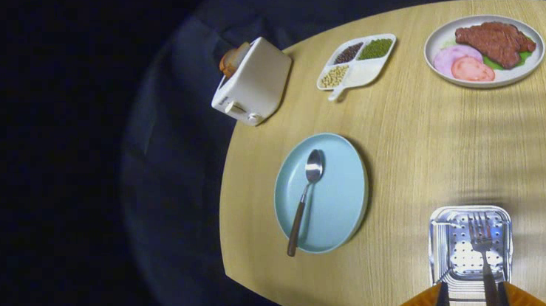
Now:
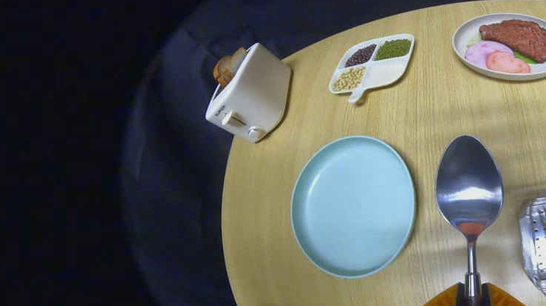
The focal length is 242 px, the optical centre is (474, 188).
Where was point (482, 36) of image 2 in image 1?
[457, 39]
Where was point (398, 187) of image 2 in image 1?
[355, 182]
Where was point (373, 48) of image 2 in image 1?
[360, 46]
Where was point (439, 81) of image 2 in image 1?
[408, 84]
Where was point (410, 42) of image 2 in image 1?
[391, 42]
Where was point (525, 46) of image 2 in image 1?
[495, 51]
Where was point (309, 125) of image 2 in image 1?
[297, 117]
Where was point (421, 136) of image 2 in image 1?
[382, 136]
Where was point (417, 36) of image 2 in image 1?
[401, 36]
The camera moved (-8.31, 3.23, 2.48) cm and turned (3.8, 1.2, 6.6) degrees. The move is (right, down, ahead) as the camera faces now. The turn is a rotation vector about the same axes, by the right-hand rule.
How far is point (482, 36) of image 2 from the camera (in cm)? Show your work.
Match in image 1: (457, 39)
Lens distortion: too large to triangulate
Depth by eye ≈ 33.7 cm
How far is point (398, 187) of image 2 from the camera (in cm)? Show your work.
Match in image 1: (355, 182)
Lens distortion: too large to triangulate
Depth by eye ≈ 29.7 cm
